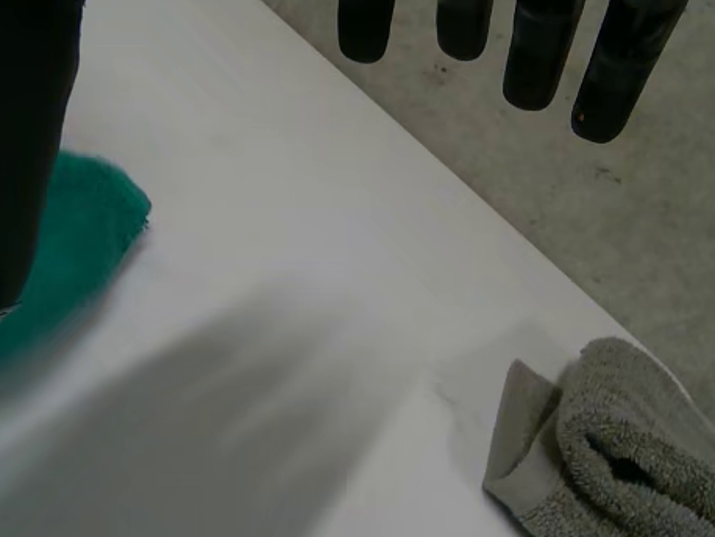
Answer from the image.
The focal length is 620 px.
Prompt: The point at (345, 480) is how far from the grey towel at (673, 517)?
Response: 15.4 cm

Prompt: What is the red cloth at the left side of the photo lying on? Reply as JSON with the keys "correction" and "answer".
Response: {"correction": "The cloth at the left is green, not red.", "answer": "a white surface"}

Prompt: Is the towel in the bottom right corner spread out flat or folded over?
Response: It is folded over on itself.

Prompt: Which has the lower depth value, the point at (487, 486) or the point at (345, 480)?
Response: the point at (345, 480)

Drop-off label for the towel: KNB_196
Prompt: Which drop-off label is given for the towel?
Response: KNB_196

Prompt: Estimate the distance from the camera to the grey towel at (673, 517).
Response: 28.3 cm

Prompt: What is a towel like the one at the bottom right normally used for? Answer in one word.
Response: Drying

